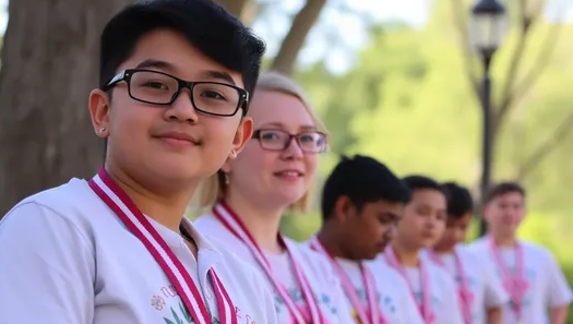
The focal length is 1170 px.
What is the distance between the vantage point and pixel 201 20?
2455 mm

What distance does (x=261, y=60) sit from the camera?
2730mm

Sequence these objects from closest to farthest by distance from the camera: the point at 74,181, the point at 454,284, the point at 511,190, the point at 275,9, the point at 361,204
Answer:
1. the point at 74,181
2. the point at 361,204
3. the point at 454,284
4. the point at 511,190
5. the point at 275,9

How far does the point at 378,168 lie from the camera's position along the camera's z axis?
5.24 metres

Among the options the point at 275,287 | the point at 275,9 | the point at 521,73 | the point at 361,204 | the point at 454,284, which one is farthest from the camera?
the point at 521,73

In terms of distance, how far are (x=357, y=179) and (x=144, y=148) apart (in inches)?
112

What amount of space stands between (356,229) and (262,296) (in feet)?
7.99

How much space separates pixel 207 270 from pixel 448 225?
18.0 ft

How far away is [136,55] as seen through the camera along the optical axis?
246 centimetres

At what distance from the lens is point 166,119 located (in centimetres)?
241

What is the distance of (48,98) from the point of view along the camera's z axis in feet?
17.5

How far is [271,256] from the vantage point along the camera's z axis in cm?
406

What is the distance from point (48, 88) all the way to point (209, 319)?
3154 mm

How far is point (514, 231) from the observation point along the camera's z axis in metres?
9.44

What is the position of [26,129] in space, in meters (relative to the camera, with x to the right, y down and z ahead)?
(-1.19, -0.15, 5.35)

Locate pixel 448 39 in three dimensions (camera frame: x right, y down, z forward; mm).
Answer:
(5230, -3958, 37901)

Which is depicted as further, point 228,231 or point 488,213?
point 488,213

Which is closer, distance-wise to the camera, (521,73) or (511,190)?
(511,190)

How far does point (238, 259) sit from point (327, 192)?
8.49 ft

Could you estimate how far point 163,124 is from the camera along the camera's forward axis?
2.41 m

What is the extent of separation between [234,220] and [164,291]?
1.71m

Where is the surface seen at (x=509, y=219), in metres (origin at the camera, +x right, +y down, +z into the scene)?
(1.77, 0.46, 9.27)

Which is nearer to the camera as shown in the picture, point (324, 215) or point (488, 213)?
point (324, 215)
